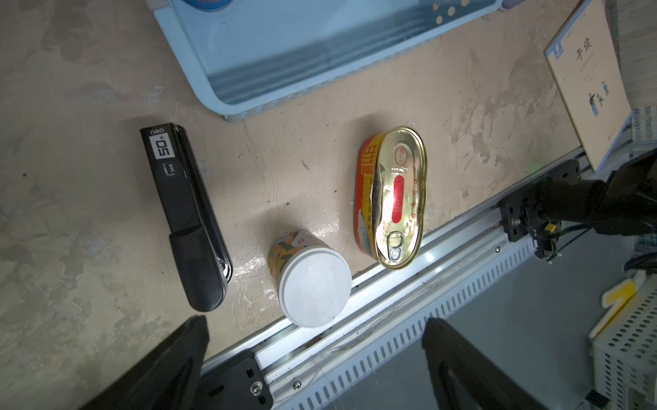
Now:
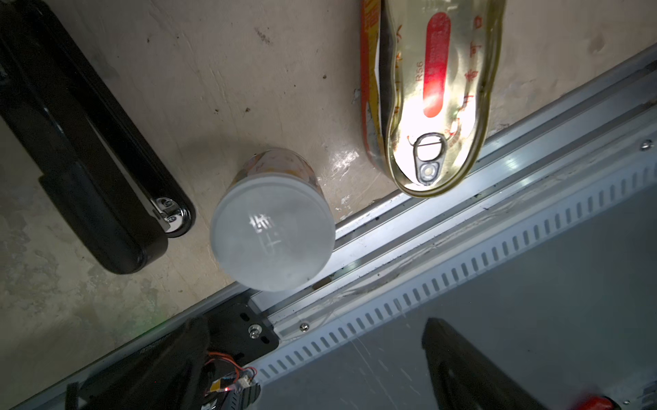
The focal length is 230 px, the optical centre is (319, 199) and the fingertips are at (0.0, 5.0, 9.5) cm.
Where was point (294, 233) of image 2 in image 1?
[330, 284]
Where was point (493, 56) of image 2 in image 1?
[423, 197]
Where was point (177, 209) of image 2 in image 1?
[224, 267]
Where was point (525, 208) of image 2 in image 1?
[446, 284]
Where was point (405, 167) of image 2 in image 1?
[382, 250]
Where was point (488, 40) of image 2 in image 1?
[420, 189]
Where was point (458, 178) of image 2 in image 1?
[410, 258]
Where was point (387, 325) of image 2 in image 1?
[361, 383]
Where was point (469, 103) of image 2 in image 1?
[413, 217]
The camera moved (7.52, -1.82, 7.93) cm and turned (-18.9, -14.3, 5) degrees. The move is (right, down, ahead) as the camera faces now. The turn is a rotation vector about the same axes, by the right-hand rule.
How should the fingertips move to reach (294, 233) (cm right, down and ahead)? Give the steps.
In image 1: (330, 284)
Lens distortion: small
Without the rotation = (330, 284) rotated by (18.9, 14.3, -5) degrees = (391, 202)
Shift in x = 391 - 294 = 97 px
Pixels from centre = 391 - 319 = 72 px
Depth = (focal length * move right - pixels from centre * move ahead) / shift = (230 * 7.52 - 72 * 7.93) / 97 = (1729.6 - 570.96) / 97 = 1158.64 / 97 = 11.9 cm
Right of the camera = (x - centre x) * depth / focal length = (294 - 319) * 11.9 / 230 = -1.3 cm
Down from the camera = (y - centre y) * depth / focal length = (233 - 199) * 11.9 / 230 = 1.8 cm
From the fingertips = (right, down, depth) - fingertips = (-1.3, 1.8, 11.9) - (0.0, 5.0, 9.5) = (-1.3, -3.2, 2.4) cm
Between the fingers? no
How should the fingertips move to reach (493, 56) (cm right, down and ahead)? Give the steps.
In image 1: (423, 197)
Lens distortion: small, but non-square pixels can throw off triangulation
Estimated depth: about 12.9 cm
Right of the camera: about 9.9 cm
Down from the camera: about -7.5 cm
From the fingertips = (right, down, depth) - fingertips = (9.9, -7.5, 12.9) - (0.0, 5.0, 9.5) = (9.9, -12.5, 3.4) cm
Between the fingers? no
